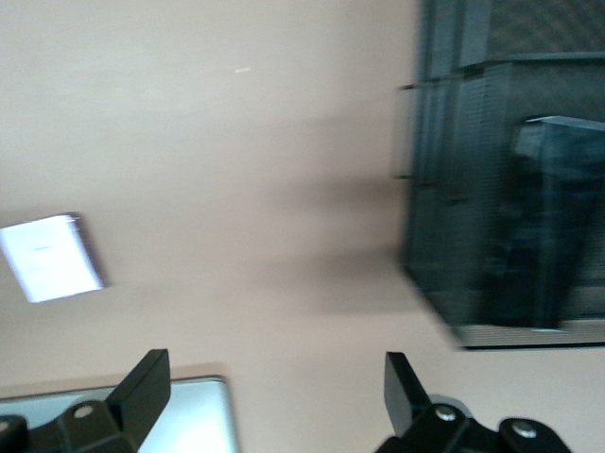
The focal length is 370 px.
### Is the basket at pixel 445,189 beyond where the jaws end up after a 20 cm advance along their pointing direction?
no

### Could you tell me the side and height adjustment to line the gripper up with the basket at pixel 445,189 in centimeters?
right: 12.1 cm / up: 7.5 cm

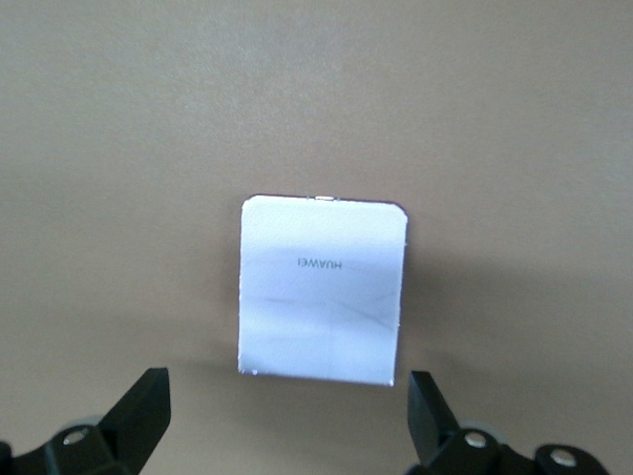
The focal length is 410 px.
### Could you tell me the side and height adjustment to line the gripper up with the lilac-white phone at pixel 320,288 in centimeters?
right: 1.1 cm / up: 3.2 cm

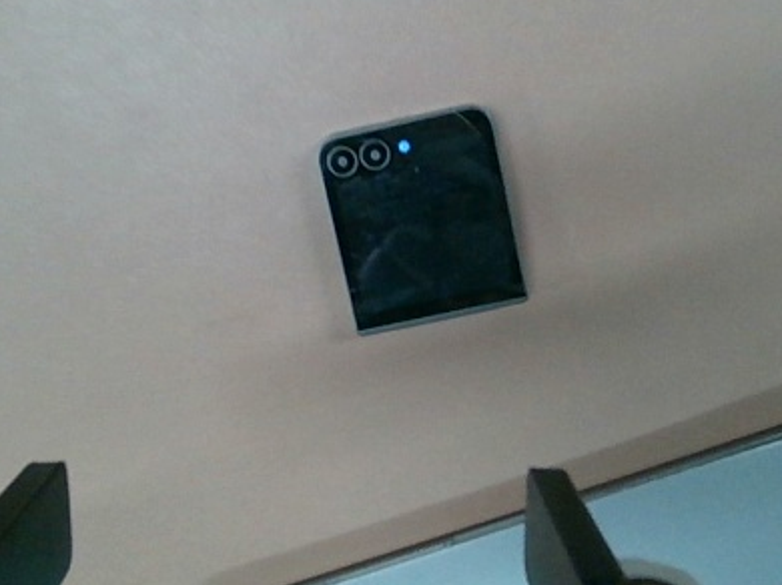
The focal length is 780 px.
### Could you tell me the side and height adjustment to line the gripper up with the phone in centimeters?
right: 3.9 cm / up: 3.6 cm

